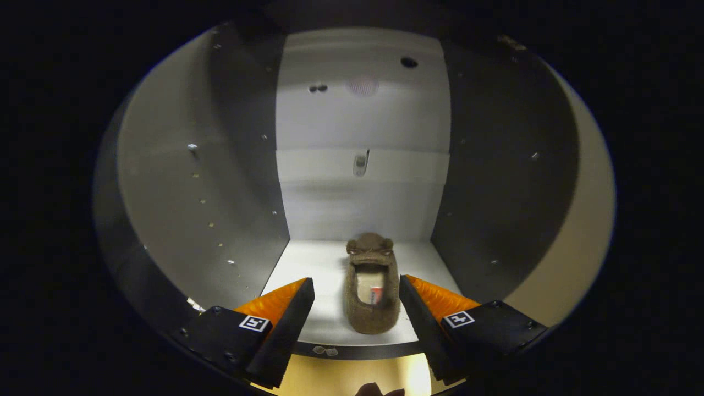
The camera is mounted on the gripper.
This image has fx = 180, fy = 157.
**how far past the fuzzy brown slipper at x=372, y=285 is the pale shelf at x=324, y=264, depth-wise
Use a full sentence.**
Depth-wise, the pale shelf at x=324, y=264 exceeds the fuzzy brown slipper at x=372, y=285 by 7.1 cm.

**how far past the point at x=222, y=141 is the point at x=359, y=204, depth-wise
Use a full sentence.**
Depth-wise, the point at x=359, y=204 exceeds the point at x=222, y=141 by 20.9 cm.

**how far past the point at x=502, y=269 is the point at x=274, y=248, depth-wise
Use a full sentence.**
Depth-wise, the point at x=274, y=248 exceeds the point at x=502, y=269 by 15.6 cm.

**How far off is the point at x=291, y=169 from the pale shelf at x=324, y=264? Use a full sentence.**
The straight-line distance between the pale shelf at x=324, y=264 and the point at x=291, y=169 is 22.5 cm.

**So how far away from us is the point at x=291, y=169 in this picture? Use a full sentence.**
The depth at the point at x=291, y=169 is 33.4 cm.

**Give me the depth of the point at x=400, y=157. Use a full sentence.**
From the lens, the point at x=400, y=157 is about 32.1 cm away.

